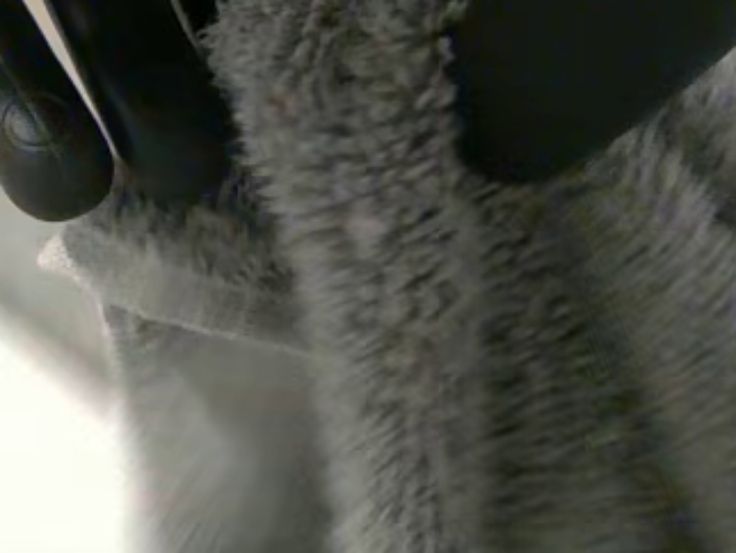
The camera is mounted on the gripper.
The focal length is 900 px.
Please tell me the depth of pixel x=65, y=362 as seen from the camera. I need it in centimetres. 52 centimetres.
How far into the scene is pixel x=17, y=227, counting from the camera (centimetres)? 51 centimetres.
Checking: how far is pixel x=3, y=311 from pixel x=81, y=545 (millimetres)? 149 millimetres.
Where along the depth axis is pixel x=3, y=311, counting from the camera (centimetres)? 52 centimetres.
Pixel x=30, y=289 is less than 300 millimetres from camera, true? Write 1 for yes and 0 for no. 0
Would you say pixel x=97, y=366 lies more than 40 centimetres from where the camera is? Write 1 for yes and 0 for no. 1
